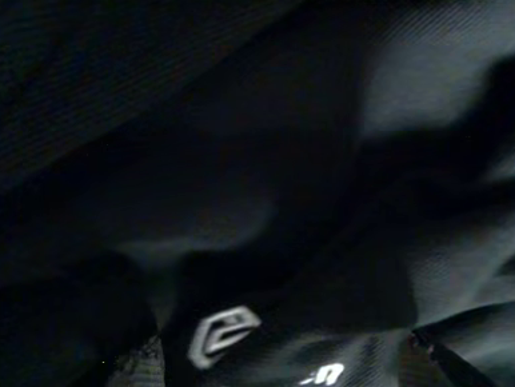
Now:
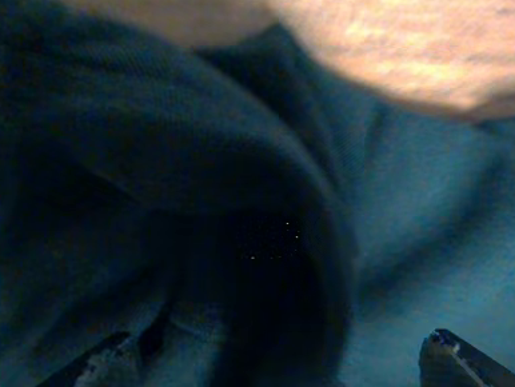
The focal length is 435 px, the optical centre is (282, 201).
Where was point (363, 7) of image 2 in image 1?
out of view
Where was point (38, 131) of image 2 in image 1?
out of view
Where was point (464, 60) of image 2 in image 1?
out of view
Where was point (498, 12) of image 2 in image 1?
out of view
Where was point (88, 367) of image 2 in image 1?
on the gripper
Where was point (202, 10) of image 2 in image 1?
out of view
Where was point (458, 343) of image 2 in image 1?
on the gripper
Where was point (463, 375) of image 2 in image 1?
on the gripper
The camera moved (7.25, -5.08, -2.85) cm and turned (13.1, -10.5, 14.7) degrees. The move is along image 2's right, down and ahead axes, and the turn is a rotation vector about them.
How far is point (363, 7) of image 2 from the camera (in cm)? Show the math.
Same point in image 1: out of view, so can't triangulate
Estimated depth ≈ 15.3 cm
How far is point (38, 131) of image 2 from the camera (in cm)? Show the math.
Same point in image 1: out of view, so can't triangulate
Estimated depth ≈ 13.5 cm
